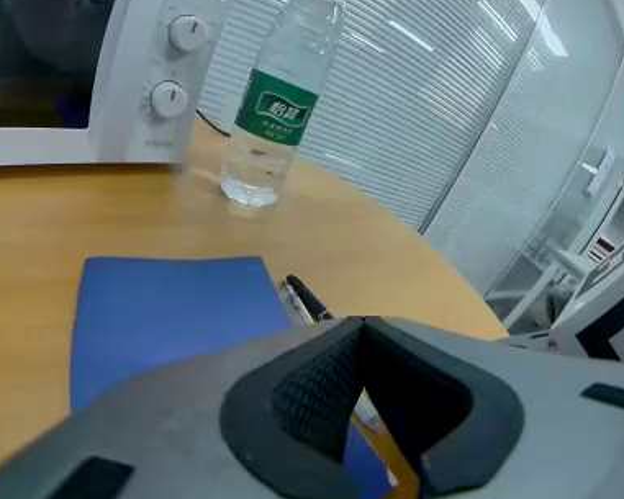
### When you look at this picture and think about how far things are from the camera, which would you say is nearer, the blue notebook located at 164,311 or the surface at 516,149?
the blue notebook located at 164,311

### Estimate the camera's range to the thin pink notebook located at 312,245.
not in the image

